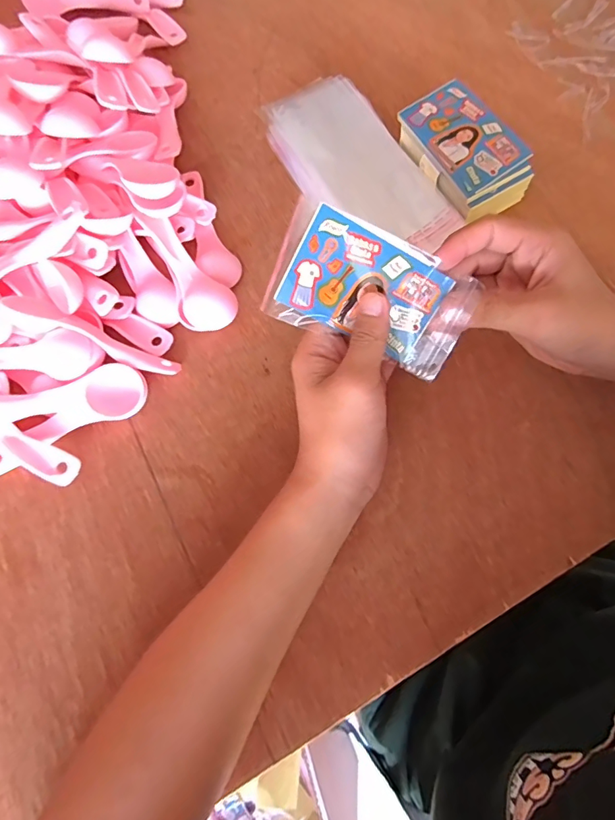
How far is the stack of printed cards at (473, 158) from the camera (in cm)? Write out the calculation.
Edges: (419, 98), (514, 204)
True span ≈ 11.3 cm
Span in the image = √((514 − 419)² + (204 − 98)²) = 142 px
Focal length ≈ 450 px
Distance = focal length × true span ÷ span in the image = 450 × 11.3 ÷ 142 = 35.8 cm
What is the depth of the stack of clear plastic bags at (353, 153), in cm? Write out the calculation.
Edges: (300, 90), (432, 253)
True span ≈ 17.0 cm
Span in the image = √((432 − 300)² + (253 − 90)²) = 210 px
Distance = focal length × true span ÷ span in the image = 450 × 17.0 ÷ 210 = 36.4 cm
